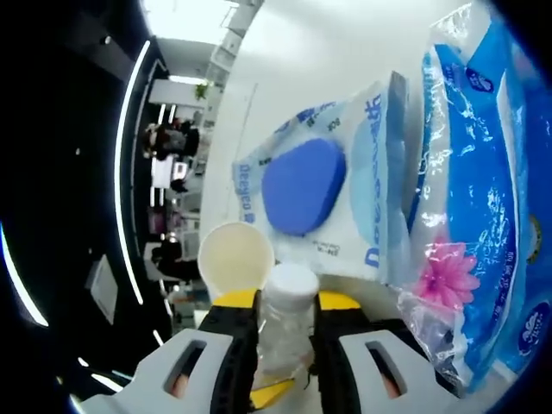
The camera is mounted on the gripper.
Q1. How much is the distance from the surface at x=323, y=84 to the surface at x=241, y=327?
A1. approximately 18.5 centimeters

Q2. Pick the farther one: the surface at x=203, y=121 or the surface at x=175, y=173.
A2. the surface at x=175, y=173

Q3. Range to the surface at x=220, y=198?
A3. approximately 46.2 centimeters

